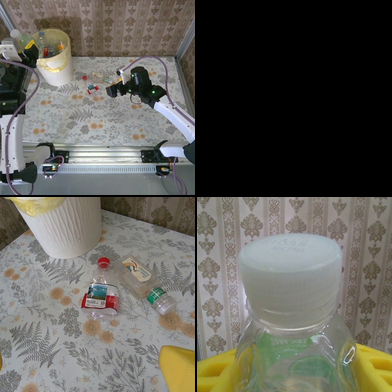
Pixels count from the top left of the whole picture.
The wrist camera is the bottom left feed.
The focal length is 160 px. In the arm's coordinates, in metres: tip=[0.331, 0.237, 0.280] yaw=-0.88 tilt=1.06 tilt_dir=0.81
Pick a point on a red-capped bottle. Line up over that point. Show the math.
Red-capped bottle: pixel (100, 296)
Going straight down, the gripper lands at: (109, 388)
Error right in the picture ≈ 0.005 m (measured parallel to the ground, though from here the point appears left of the landing spot)
Error up in the picture ≈ 0.187 m
Picture right, in the arm's axes = (cos(yaw), sin(yaw)) = (cos(-0.88), sin(-0.88)) = (0.637, -0.771)
Picture up, in the arm's axes = (-sin(yaw), cos(yaw)) = (0.771, 0.637)
Move = error right · picture right + error up · picture up = 0.005 · (0.637, -0.771) + 0.187 · (0.771, 0.637) = (0.147, 0.115) m
Target = tip + move = (0.331, 0.237) + (0.147, 0.115) = (0.478, 0.352) m
Distance to move = √(0.147² + 0.115²) = 0.187 m
Lined up to begin with (within 0.02 m)? 0.187 ≥ 0.02, so no
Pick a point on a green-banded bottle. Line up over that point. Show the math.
Green-banded bottle: pixel (142, 280)
Going straight down, the gripper lands at: (109, 388)
Error right in the picture ≈ 0.100 m
Error up in the picture ≈ 0.198 m
Picture right, in the arm's axes = (cos(yaw), sin(yaw)) = (cos(-0.88), sin(-0.88)) = (0.637, -0.771)
Picture up, in the arm's axes = (-sin(yaw), cos(yaw)) = (0.771, 0.637)
Move = error right · picture right + error up · picture up = 0.100 · (0.637, -0.771) + 0.198 · (0.771, 0.637) = (0.216, 0.049) m
Target = tip + move = (0.331, 0.237) + (0.216, 0.049) = (0.547, 0.286) m
Distance to move = √(0.216² + 0.049²) = 0.221 m
Lined up to begin with (within 0.02 m)? 0.221 ≥ 0.02, so no
